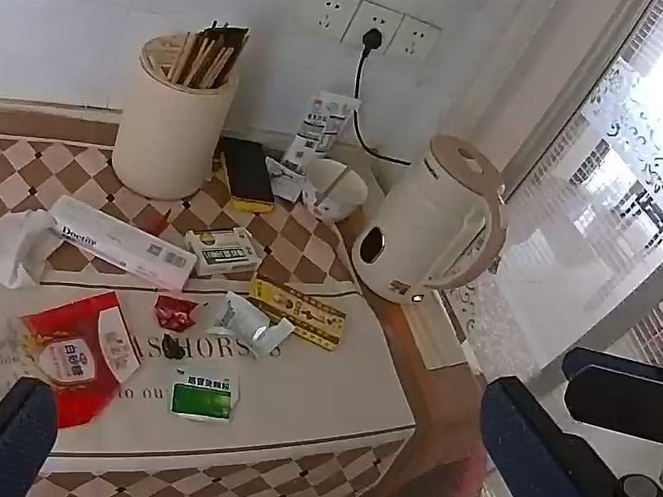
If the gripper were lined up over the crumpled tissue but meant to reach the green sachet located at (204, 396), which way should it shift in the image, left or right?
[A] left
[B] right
[B] right
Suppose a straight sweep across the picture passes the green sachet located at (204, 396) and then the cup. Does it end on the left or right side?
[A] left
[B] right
[B] right
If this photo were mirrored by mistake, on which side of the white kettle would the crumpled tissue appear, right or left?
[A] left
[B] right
[B] right
